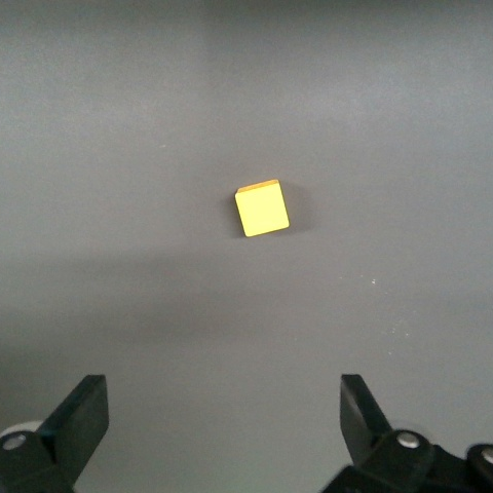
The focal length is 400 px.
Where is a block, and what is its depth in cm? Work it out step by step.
Pixel: (261, 202)
Edge pixels: (255, 183), (267, 232)
Span in the image = sqrt((267 - 255)^2 + (232 - 183)^2) = 50 px
True span ≈ 5.6 cm
Distance = focal length * true span / span in the image = 400 * 5.6 / 50 = 44.8 cm
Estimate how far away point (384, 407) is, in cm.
54.8
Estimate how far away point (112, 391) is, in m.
0.563
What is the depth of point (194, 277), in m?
0.514
